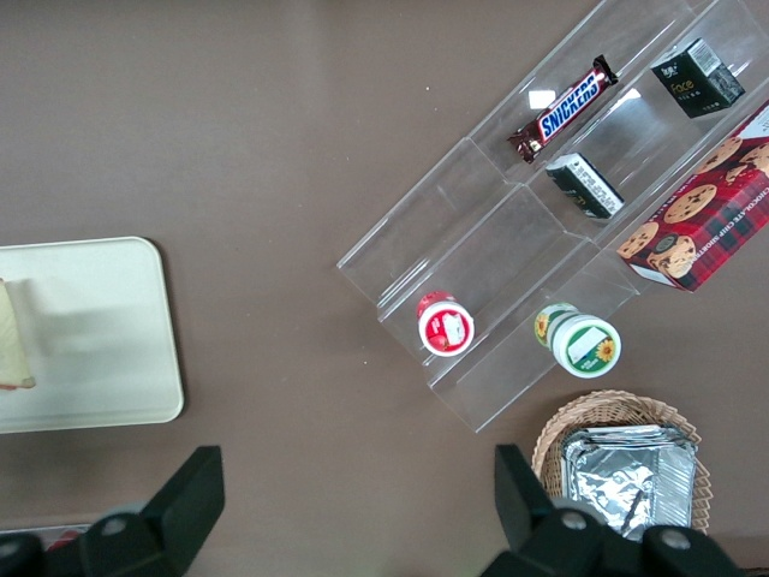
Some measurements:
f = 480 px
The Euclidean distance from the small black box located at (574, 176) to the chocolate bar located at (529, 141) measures 7.6 centimetres.
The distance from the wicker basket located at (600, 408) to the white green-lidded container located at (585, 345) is 29.7 centimetres.
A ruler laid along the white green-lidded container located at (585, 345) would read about 7.7 centimetres.
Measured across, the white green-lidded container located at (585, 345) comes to 4.8 centimetres.
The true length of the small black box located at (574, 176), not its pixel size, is 7.7 centimetres.
